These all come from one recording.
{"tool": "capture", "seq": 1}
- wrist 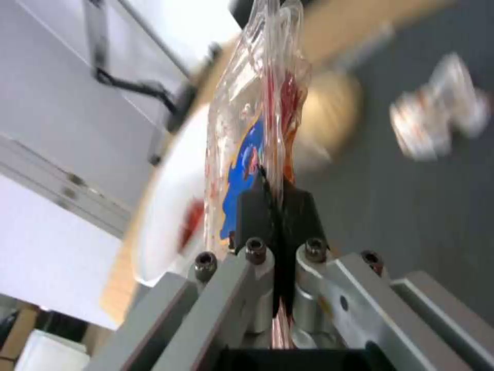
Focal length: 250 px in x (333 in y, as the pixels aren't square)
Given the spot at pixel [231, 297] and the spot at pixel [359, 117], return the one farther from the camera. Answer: The spot at pixel [359, 117]
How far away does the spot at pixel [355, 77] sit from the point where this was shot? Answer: 37.6 cm
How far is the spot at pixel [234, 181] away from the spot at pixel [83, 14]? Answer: 102.6 cm
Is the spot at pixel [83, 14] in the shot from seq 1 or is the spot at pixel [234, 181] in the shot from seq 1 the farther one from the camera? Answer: The spot at pixel [83, 14] in the shot from seq 1
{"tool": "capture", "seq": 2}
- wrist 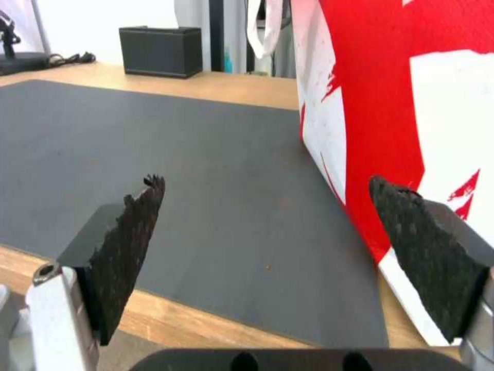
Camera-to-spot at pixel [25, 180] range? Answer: 31.5 cm
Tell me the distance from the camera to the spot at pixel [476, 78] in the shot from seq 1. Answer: 25.3 cm
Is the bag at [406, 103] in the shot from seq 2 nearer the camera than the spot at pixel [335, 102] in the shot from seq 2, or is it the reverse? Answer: The bag at [406, 103] in the shot from seq 2
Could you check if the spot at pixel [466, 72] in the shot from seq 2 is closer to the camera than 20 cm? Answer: Yes
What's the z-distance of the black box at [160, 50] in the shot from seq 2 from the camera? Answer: 70.0 cm
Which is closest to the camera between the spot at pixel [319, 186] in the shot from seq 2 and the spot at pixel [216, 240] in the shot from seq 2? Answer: The spot at pixel [216, 240] in the shot from seq 2
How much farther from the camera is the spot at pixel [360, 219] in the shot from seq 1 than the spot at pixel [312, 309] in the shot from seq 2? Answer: 8.9 cm
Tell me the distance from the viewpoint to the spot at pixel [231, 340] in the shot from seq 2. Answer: 17.8 cm
